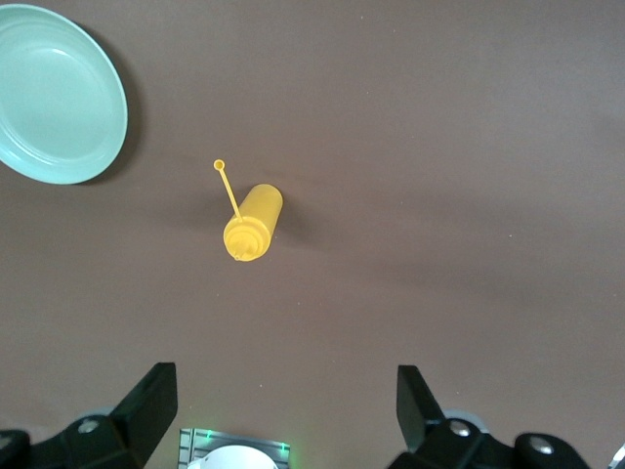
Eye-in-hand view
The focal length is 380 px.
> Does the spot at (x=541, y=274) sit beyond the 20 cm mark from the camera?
yes
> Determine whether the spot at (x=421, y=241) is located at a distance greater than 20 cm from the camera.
yes
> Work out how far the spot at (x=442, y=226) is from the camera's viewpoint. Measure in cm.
51.9
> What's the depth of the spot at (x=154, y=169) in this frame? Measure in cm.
49.7
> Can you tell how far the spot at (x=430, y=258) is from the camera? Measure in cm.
53.7
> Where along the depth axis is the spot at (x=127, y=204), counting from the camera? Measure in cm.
51.5
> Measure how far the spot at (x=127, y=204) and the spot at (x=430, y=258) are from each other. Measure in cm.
42.8
